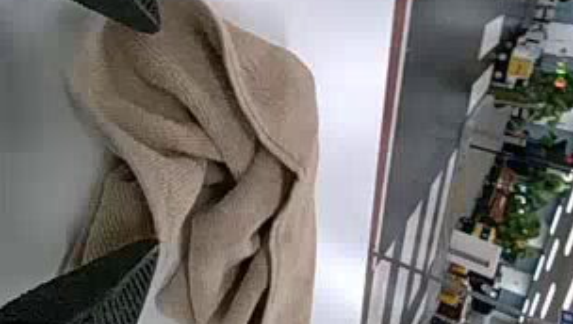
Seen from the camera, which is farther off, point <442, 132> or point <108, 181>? point <442, 132>
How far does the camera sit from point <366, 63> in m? approx. 0.48 m
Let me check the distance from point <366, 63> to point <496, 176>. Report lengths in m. approx. 10.83 m
